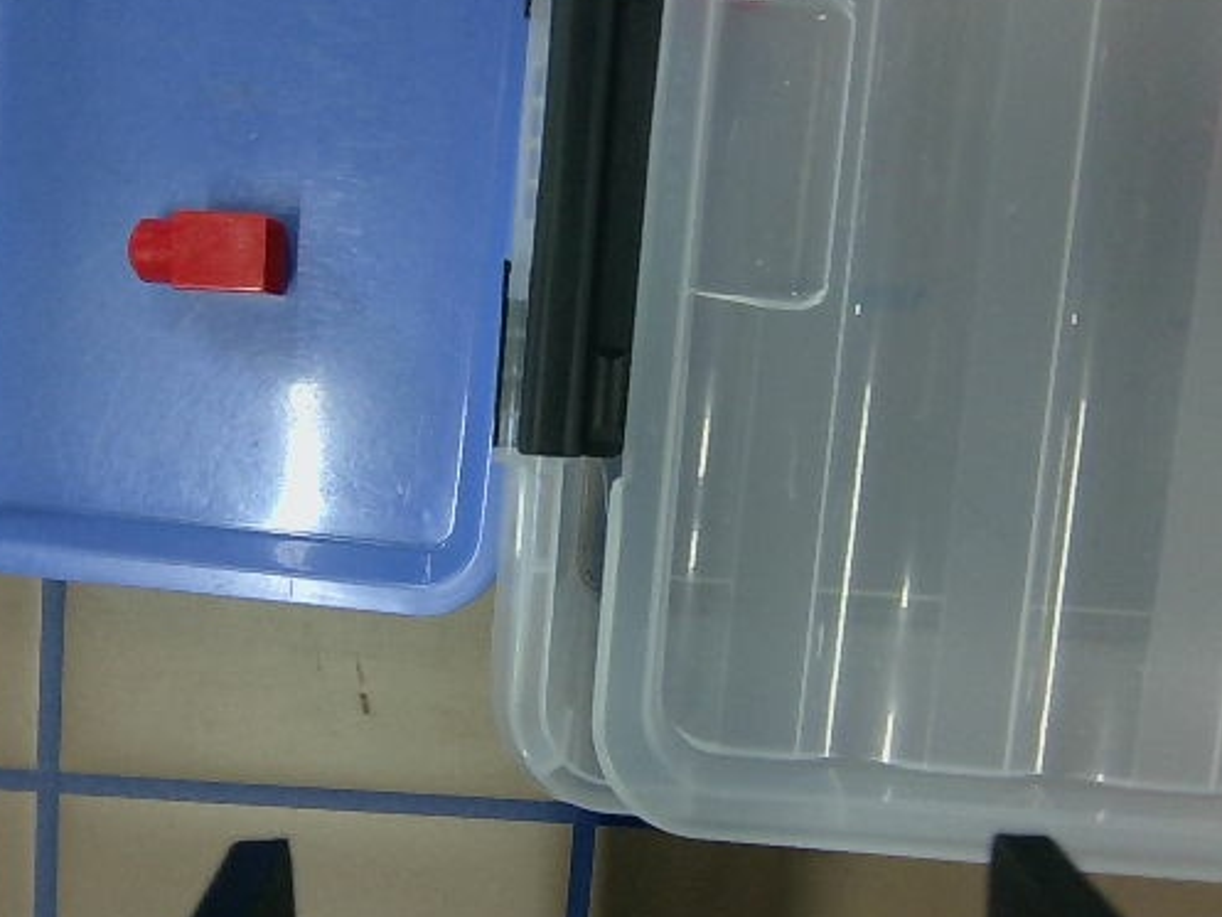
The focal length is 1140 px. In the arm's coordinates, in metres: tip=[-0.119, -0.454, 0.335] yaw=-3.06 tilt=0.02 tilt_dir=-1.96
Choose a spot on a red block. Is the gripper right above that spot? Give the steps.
Red block: pixel (215, 254)
Where the gripper would land: (597, 589)
Offset right in the picture ≈ -0.147 m
Offset up in the picture ≈ 0.107 m
Picture right, in the arm's axes = (cos(yaw), sin(yaw)) = (cos(-3.06), sin(-3.06)) = (-0.997, -0.082)
Picture up, in the arm's axes = (-sin(yaw), cos(yaw)) = (0.082, -0.997)
Move = offset right × picture right + offset up × picture up = -0.147 × (-0.997, -0.082) + 0.107 × (0.082, -0.997) = (0.155, -0.095) m
Target = tip + move = (-0.119, -0.454) + (0.155, -0.095) = (0.036, -0.549) m
Distance to move = √(0.155² + (-0.095)²) = 0.182 m
Lined up (within 0.02 m)? 0.182 ≥ 0.02, so no
